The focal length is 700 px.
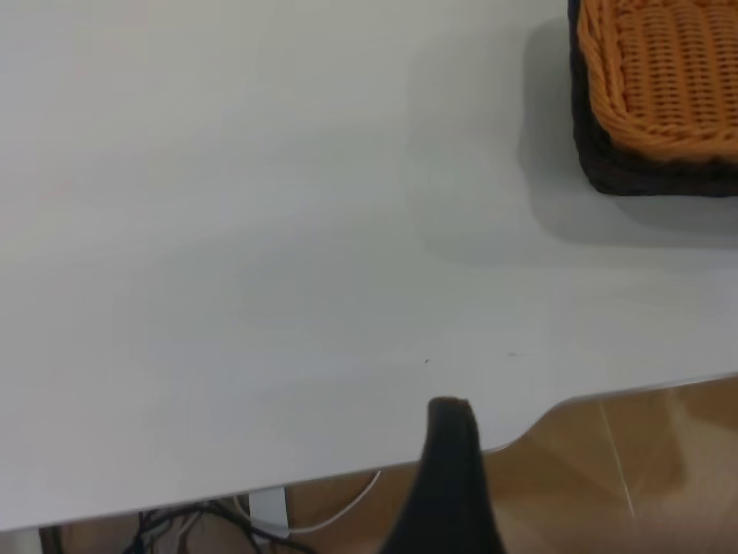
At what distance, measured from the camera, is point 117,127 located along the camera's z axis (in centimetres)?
57.2

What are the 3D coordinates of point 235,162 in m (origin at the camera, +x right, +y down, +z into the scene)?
(-0.111, -0.097, 0.559)

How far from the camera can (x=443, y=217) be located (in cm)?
53.8

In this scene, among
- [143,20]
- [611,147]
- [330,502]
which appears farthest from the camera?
[330,502]

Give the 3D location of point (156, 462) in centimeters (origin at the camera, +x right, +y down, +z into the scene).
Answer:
(-15.0, 12.0, 48.2)

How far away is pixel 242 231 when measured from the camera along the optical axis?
53.9cm

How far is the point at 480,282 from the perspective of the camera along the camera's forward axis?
520 millimetres

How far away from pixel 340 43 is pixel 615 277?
0.294 m

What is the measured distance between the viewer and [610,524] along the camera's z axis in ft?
3.811

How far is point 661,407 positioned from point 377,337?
88.2cm

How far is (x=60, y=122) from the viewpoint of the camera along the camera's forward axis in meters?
0.575

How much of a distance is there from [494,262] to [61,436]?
1.078ft

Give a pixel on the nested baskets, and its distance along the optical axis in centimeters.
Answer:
(662, 94), 50.9 centimeters

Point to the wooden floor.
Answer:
[645,474]

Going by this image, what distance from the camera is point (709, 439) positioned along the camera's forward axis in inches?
47.42

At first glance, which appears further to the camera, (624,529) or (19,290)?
(624,529)

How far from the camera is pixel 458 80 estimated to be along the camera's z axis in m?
0.579

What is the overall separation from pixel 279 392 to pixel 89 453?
5.26 inches

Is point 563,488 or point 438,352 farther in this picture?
point 563,488
